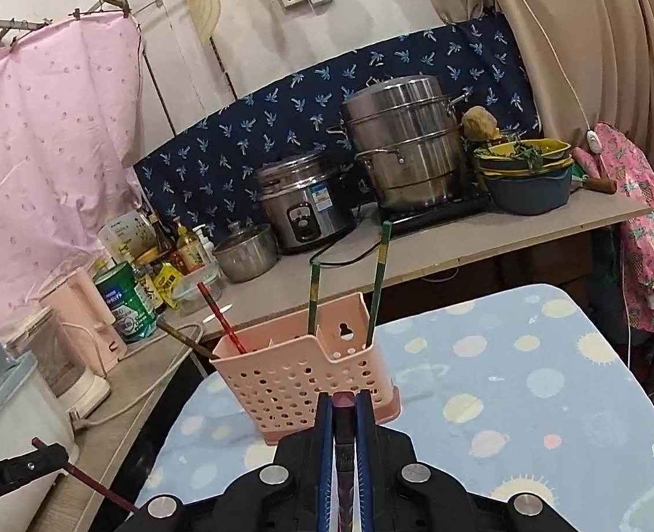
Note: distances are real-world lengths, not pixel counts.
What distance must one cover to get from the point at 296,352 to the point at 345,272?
17.00 inches

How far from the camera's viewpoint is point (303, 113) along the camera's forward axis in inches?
44.41

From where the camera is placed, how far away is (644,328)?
2.179ft

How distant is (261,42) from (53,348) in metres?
1.183

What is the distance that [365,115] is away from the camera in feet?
2.652

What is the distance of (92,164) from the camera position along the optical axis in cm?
100.4

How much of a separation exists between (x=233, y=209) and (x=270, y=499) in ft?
4.342

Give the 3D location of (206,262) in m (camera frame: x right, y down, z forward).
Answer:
(-0.404, -0.018, 1.167)

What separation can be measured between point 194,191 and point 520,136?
1127mm

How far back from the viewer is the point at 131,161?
48.51 inches

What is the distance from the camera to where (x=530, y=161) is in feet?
2.097

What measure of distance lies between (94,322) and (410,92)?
2.930 feet

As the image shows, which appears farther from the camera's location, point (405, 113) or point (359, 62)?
point (359, 62)

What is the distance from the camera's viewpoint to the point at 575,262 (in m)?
0.744

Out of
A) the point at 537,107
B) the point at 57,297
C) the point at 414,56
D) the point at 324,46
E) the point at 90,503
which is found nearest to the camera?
the point at 90,503

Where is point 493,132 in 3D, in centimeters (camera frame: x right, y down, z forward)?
(44.7, -38.1, 87.5)

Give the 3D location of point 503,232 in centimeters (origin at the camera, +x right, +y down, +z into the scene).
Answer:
(36.5, -7.9, 69.1)

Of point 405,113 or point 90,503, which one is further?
point 405,113

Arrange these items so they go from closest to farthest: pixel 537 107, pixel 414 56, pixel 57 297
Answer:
pixel 57 297, pixel 537 107, pixel 414 56

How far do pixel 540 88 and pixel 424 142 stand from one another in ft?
1.700

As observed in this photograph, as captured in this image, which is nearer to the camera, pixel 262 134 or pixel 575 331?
pixel 575 331

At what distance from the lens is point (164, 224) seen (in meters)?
1.327

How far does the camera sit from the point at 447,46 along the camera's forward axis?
99.4cm
